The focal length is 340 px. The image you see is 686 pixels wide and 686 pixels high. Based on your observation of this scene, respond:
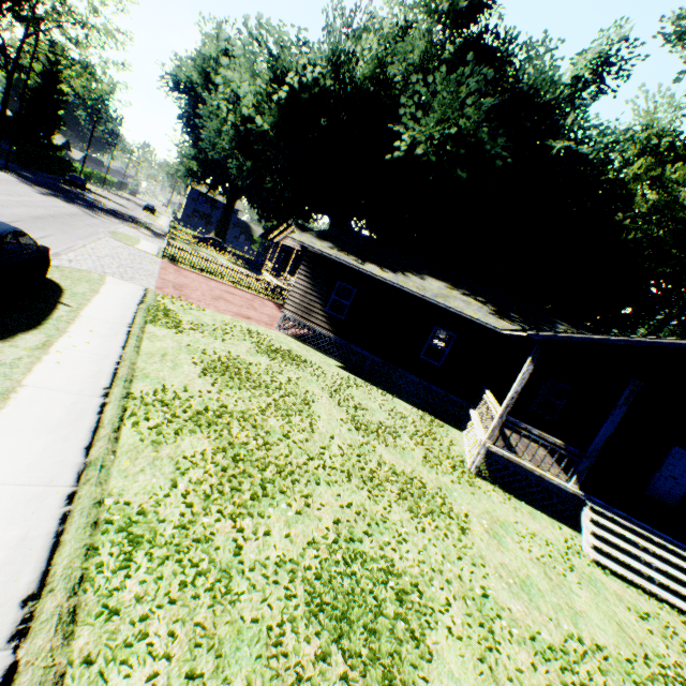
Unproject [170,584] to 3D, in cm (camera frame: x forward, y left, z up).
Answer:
(362, 182, -255)

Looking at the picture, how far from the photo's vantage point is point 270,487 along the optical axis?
5852 millimetres

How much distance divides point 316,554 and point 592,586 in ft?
21.5

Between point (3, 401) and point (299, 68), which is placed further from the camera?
point (299, 68)

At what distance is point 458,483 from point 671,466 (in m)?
10.2

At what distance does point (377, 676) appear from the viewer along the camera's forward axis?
3648 millimetres

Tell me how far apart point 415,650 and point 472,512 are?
4502mm

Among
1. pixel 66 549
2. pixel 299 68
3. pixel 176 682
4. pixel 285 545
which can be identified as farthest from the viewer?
pixel 299 68

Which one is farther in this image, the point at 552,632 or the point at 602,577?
the point at 602,577

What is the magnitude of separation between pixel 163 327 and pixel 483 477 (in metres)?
10.9

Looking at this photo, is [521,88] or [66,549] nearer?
[66,549]

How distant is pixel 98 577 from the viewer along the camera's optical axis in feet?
11.3

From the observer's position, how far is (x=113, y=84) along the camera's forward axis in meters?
79.3

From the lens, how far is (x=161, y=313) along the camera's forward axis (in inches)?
472

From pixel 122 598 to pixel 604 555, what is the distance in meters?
10.4

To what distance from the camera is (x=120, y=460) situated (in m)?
4.98

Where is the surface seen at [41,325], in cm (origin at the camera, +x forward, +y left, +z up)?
(746, 657, 38)

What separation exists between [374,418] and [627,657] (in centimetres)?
728

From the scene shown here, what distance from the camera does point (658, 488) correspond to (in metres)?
13.3

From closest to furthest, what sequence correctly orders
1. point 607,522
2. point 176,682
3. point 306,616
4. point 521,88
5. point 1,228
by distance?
point 176,682
point 306,616
point 1,228
point 607,522
point 521,88

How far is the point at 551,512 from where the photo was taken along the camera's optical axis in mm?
9922

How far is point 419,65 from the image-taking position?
62.1ft

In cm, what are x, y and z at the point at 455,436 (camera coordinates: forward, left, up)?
(1333, -435, -364)
